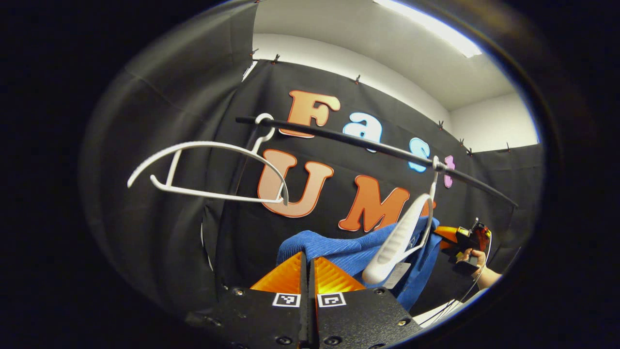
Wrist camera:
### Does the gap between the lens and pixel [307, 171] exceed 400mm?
Yes

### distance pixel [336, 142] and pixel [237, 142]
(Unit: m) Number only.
0.480

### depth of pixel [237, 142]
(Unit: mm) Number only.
675

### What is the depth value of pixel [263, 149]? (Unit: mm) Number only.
681

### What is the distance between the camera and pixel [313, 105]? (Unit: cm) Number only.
72.3

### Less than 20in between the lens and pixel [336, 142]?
No

